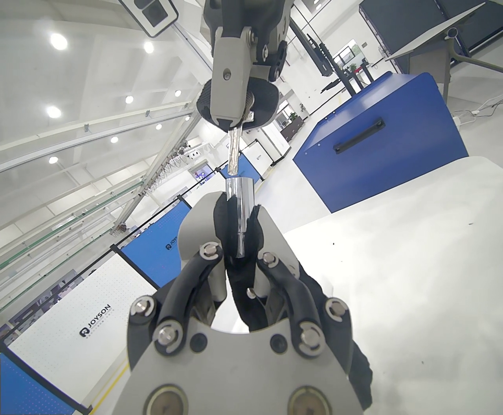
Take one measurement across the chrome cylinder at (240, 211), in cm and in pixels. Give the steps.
Physical size ≈ 4.9 cm
Endpoints: (240, 177), (240, 257)
Size in pixels = 257 - 177 = 80 px
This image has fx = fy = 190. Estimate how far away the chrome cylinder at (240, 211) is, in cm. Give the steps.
Distance from the camera = focal length * physical size / size in pixels = 190 * 4.9 / 80 = 11.6 cm
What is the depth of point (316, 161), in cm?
63.0
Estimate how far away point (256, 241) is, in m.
0.11
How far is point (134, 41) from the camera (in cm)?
307.0
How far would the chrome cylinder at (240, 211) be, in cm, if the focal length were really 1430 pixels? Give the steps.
Distance from the camera = focal length * physical size / size in pixels = 1430 * 4.9 / 80 = 87.6 cm
